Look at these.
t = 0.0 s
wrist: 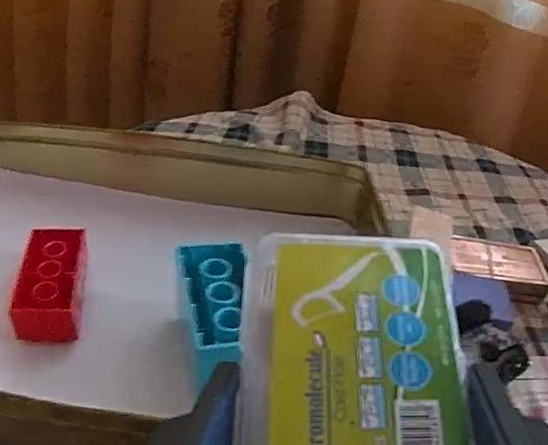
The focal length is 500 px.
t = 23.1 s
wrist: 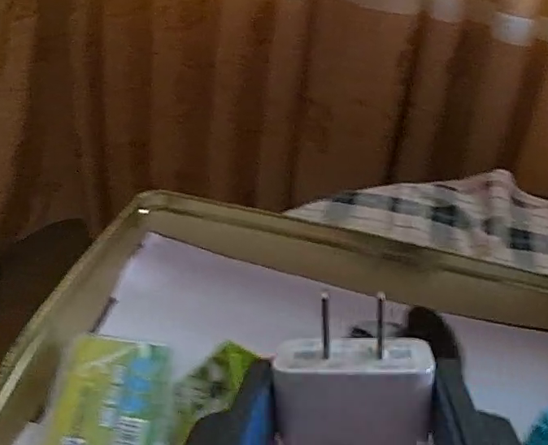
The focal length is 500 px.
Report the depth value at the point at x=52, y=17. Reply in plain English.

From where the picture was taken, the point at x=52, y=17 is about 940 mm away.

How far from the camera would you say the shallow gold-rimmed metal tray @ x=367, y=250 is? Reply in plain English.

The shallow gold-rimmed metal tray @ x=367, y=250 lies at roughly 277 mm from the camera.

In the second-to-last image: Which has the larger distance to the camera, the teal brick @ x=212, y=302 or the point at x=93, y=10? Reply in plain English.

Comparing how far the teal brick @ x=212, y=302 and the point at x=93, y=10 are from the camera, the farther is the point at x=93, y=10.

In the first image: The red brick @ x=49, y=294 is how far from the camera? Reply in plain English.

The depth of the red brick @ x=49, y=294 is 217 mm.

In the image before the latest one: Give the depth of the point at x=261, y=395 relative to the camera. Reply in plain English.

The distance between the camera and the point at x=261, y=395 comes out to 101 mm.

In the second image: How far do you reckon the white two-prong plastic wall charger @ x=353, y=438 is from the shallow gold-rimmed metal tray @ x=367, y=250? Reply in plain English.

The direct distance between the white two-prong plastic wall charger @ x=353, y=438 and the shallow gold-rimmed metal tray @ x=367, y=250 works out to 178 mm.

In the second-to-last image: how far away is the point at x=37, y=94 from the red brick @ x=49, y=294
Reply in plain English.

The point at x=37, y=94 lies at a distance from the red brick @ x=49, y=294 of about 747 mm.

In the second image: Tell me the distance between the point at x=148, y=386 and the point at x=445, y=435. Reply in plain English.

Taking depth into account, the point at x=148, y=386 and the point at x=445, y=435 are 138 mm apart.

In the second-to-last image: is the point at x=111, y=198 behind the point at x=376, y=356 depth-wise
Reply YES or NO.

YES

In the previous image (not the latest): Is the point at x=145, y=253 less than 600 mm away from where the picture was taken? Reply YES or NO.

YES

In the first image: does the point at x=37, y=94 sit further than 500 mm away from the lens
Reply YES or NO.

YES

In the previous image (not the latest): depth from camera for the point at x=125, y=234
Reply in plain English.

From the lens, the point at x=125, y=234 is about 287 mm away.

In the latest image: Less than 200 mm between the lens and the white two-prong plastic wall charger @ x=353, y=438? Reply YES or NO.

YES

